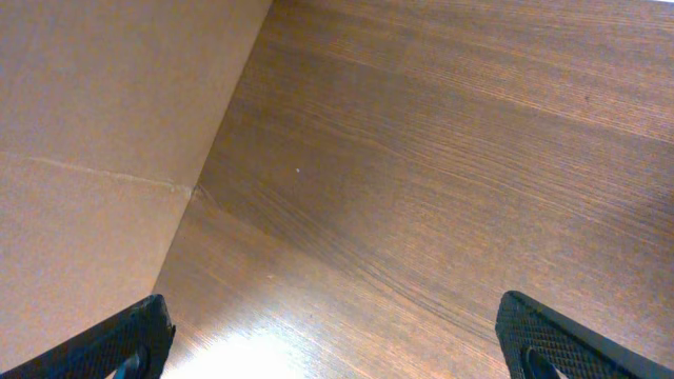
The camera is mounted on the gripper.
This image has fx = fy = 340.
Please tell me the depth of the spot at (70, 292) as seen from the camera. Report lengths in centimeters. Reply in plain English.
The depth of the spot at (70, 292) is 45.2 centimetres.
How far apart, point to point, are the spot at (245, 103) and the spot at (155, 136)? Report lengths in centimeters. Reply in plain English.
Measured in 3D, the distance from the spot at (245, 103) to the spot at (155, 136) is 14.9 centimetres.
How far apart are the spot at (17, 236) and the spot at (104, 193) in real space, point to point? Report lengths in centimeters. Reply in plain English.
Straight-line distance, the spot at (17, 236) to the spot at (104, 193): 9.6 centimetres.
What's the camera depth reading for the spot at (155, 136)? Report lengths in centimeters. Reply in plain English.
The spot at (155, 136) is at a depth of 47.1 centimetres.
